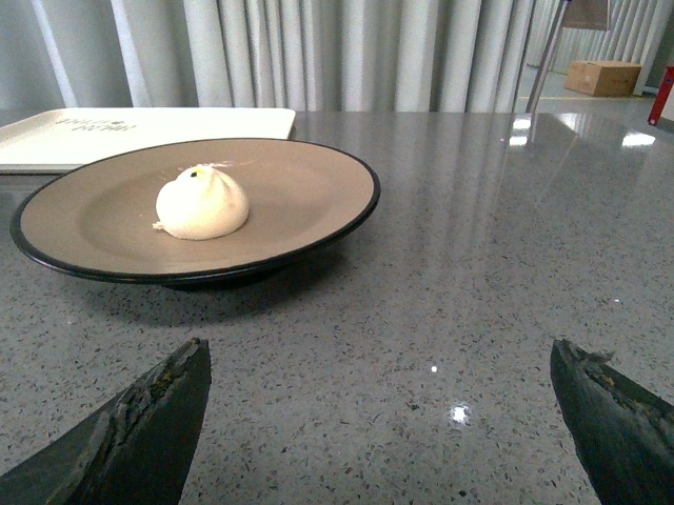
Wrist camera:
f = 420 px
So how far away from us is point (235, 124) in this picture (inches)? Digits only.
23.2
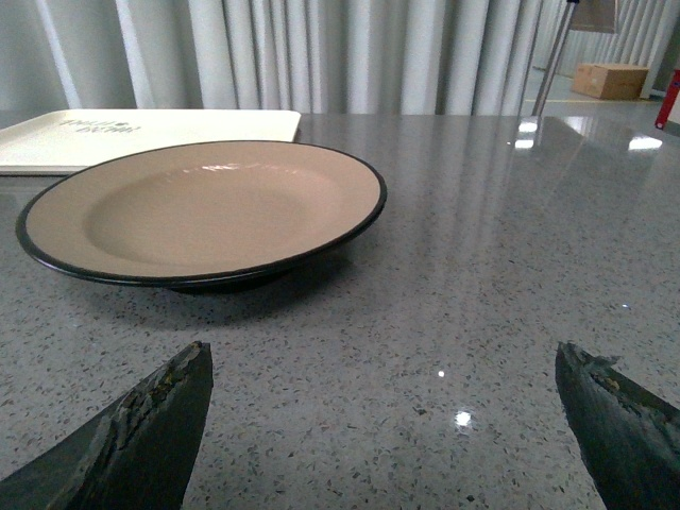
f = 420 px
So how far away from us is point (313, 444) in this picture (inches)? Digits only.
6.6
